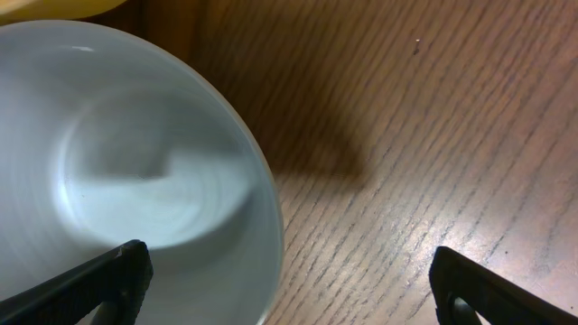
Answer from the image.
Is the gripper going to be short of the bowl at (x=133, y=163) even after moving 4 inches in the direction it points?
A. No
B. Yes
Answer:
A
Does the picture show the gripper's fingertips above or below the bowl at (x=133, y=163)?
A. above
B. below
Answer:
B
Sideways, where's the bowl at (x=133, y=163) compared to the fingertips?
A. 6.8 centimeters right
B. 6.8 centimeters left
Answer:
B
